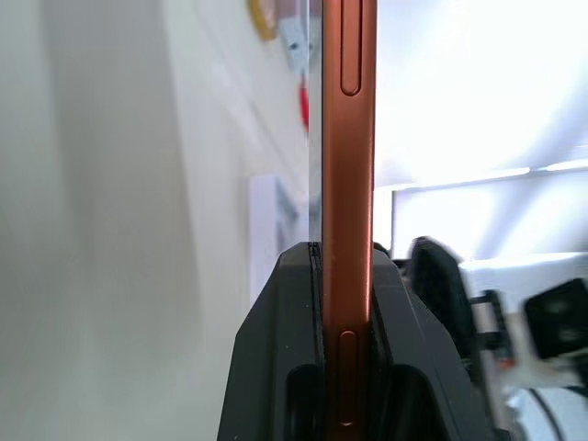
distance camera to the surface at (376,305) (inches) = 3
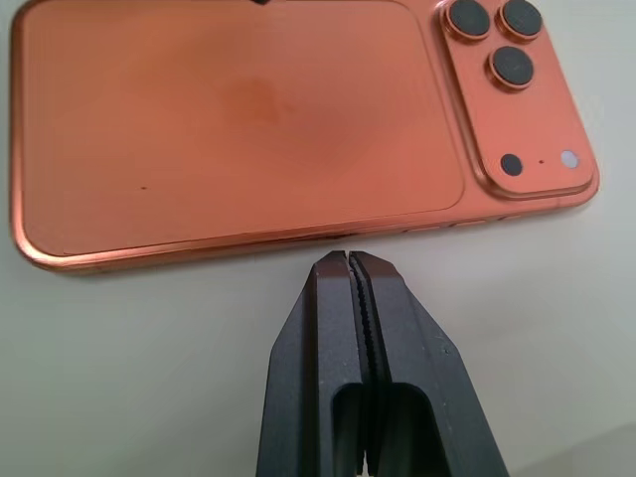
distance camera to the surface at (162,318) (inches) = 4
